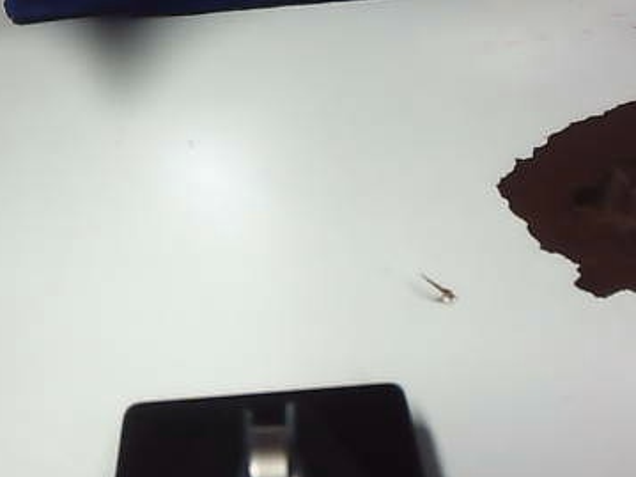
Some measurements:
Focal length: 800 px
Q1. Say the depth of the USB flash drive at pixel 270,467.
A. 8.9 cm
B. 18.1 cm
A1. A. 8.9 cm

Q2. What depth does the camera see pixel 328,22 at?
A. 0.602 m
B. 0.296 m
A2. B. 0.296 m

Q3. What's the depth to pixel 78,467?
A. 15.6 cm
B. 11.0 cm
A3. A. 15.6 cm

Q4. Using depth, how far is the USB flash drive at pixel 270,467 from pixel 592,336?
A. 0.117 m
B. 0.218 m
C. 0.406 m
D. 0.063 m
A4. A. 0.117 m

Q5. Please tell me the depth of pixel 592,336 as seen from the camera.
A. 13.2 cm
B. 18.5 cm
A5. B. 18.5 cm

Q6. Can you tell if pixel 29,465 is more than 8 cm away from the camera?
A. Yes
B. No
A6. A. Yes

